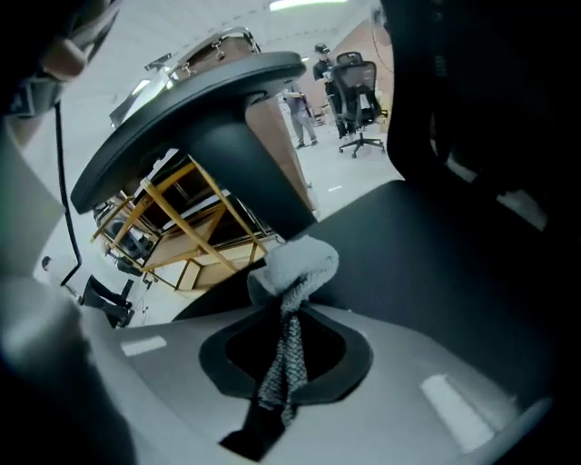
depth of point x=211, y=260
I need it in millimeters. 949 mm
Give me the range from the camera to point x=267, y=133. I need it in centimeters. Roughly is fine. 45 cm
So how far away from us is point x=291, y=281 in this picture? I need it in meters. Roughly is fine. 0.10 m
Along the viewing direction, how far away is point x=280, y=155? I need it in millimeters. 507 mm
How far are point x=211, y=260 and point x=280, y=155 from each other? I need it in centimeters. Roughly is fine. 89 cm
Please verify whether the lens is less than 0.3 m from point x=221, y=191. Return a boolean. false
